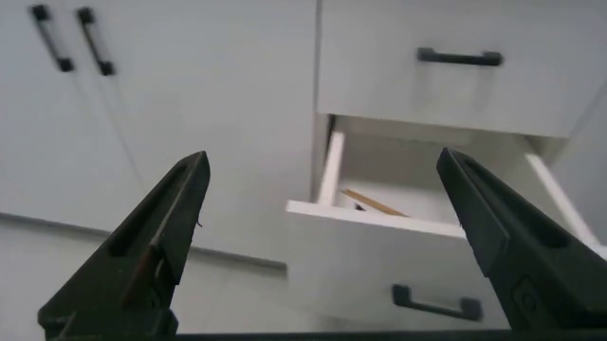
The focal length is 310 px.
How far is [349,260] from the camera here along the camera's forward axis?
35.5 centimetres

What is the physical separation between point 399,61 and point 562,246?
1.280ft

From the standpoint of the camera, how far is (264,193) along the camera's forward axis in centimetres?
62.9

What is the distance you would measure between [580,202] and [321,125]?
48.2 cm

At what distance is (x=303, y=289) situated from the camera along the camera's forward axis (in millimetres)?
427

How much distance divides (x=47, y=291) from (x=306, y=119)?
0.872 metres

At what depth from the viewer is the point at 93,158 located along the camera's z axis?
0.643 m

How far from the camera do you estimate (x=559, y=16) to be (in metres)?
0.359

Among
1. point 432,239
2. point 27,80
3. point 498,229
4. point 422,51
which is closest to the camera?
point 498,229

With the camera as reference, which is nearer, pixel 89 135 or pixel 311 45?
pixel 311 45

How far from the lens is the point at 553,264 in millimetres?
72

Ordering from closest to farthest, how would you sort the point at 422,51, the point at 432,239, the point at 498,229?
the point at 498,229, the point at 432,239, the point at 422,51

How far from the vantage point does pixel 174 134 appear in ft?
1.860

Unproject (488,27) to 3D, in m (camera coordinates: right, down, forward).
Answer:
(0.239, -0.184, 0.379)

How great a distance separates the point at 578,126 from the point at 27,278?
1.299 meters

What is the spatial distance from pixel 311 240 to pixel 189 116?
331 millimetres

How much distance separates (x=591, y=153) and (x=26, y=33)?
916 mm

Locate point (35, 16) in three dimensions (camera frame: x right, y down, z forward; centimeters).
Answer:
(-39.8, -23.7, 45.5)

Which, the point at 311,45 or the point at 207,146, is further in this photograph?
the point at 207,146

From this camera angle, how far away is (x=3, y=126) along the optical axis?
62.5cm

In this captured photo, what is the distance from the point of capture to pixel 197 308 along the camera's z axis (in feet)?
2.614

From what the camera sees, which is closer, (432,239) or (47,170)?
(432,239)

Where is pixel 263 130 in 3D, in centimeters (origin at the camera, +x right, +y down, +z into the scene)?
(-6.3, -7.5, 52.7)
